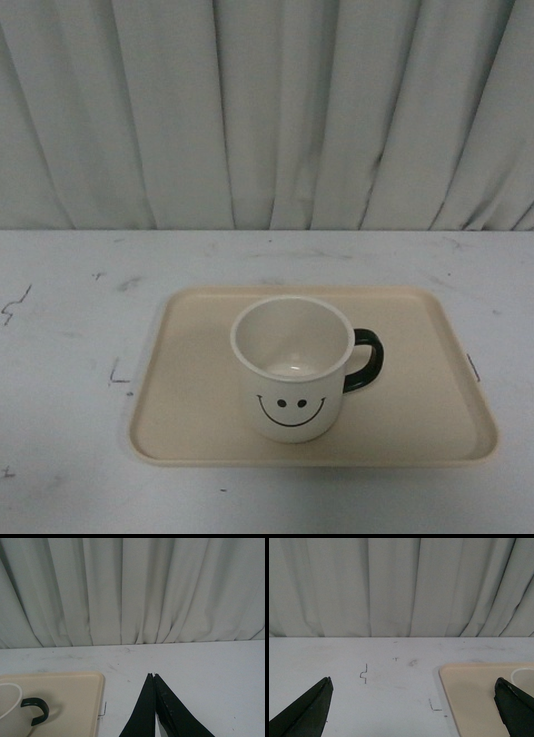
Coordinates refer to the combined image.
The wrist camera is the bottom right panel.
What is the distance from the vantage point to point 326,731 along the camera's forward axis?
0.345 metres

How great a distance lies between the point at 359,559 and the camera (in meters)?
0.475

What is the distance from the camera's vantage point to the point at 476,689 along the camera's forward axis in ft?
1.473

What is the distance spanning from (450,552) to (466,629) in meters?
0.254

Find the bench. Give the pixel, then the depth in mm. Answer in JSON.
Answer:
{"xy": [291, 663], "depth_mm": 499}

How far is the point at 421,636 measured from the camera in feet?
2.088

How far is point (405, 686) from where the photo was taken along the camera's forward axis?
45.2 centimetres

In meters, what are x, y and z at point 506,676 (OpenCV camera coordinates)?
(0.255, 0.095, 0.494)

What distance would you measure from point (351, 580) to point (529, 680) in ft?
1.497

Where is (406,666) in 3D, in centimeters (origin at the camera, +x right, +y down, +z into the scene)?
(1.3, 7.3, 51.3)

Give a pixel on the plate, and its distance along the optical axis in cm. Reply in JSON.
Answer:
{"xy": [467, 703], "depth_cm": 41.4}

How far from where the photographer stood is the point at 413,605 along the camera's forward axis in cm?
55.8

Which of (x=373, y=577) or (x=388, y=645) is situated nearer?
(x=373, y=577)

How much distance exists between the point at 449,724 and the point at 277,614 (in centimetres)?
52.4

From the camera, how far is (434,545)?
460mm

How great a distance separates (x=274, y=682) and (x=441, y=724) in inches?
14.71

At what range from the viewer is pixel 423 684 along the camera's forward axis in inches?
18.07

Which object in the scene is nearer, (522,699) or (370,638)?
(522,699)

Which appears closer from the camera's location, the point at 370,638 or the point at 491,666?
the point at 491,666
